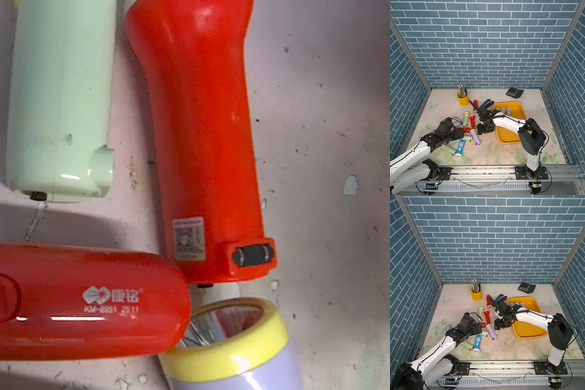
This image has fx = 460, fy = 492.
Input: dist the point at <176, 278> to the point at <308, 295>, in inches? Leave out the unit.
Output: 4.2
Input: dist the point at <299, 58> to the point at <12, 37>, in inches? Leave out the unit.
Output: 6.1
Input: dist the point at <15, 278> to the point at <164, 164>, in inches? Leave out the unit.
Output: 3.4
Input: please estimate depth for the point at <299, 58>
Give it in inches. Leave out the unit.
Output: 10.9
